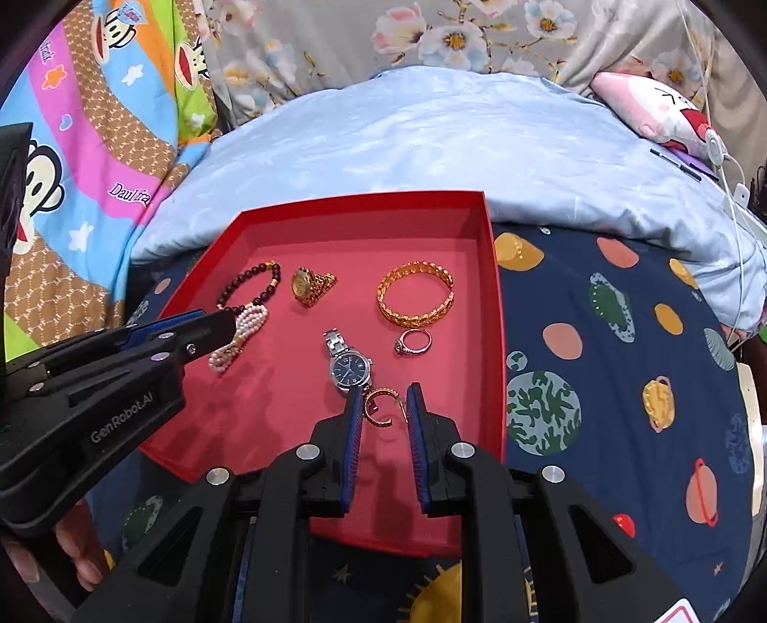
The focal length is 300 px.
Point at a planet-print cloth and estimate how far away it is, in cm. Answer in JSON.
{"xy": [624, 390], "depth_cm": 14.0}
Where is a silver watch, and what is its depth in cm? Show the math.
Position in the image: (350, 366)
Opposite edges: (329, 363), (366, 357)
Apparent size = sqrt((366 - 329)^2 + (363 - 357)^2) = 37 px
True size ≈ 2.2 cm
Depth = focal length * true size / apparent size = 300 * 2.2 / 37 = 17.8 cm
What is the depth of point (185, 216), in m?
0.333
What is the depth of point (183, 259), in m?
0.339
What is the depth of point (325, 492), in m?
0.067
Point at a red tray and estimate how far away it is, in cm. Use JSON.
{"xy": [238, 420], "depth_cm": 17.4}
